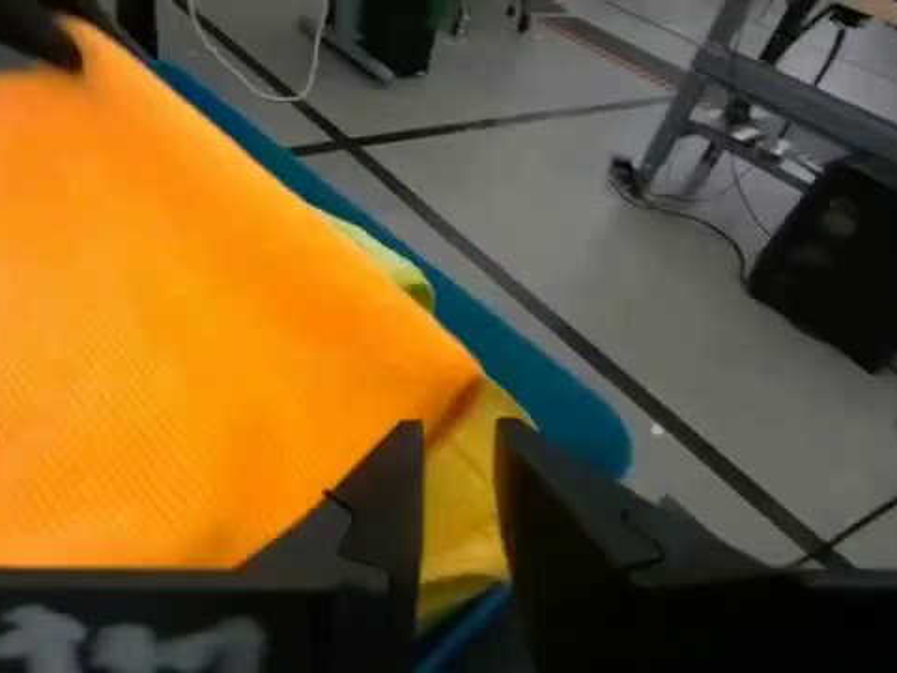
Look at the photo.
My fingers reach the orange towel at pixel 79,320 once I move 0.098 metres to the left, 0.003 metres up and 0.060 metres forward.
